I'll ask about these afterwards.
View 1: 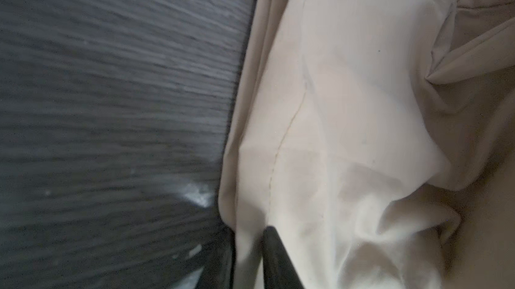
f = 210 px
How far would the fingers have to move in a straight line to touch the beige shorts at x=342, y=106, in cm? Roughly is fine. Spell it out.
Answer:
Eight centimetres
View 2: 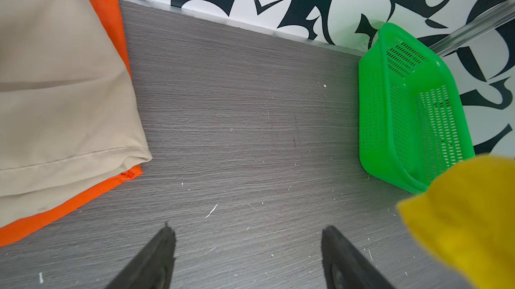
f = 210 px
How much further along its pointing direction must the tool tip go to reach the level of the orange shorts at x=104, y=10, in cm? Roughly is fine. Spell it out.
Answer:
Twenty-nine centimetres
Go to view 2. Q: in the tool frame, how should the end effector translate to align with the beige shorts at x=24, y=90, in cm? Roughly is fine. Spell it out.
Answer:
Left twenty-two centimetres; up two centimetres
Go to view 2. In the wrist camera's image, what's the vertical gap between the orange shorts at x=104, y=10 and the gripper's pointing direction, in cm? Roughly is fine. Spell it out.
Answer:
Up nine centimetres
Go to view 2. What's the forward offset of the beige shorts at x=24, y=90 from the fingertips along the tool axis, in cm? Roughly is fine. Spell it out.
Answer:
Fourteen centimetres
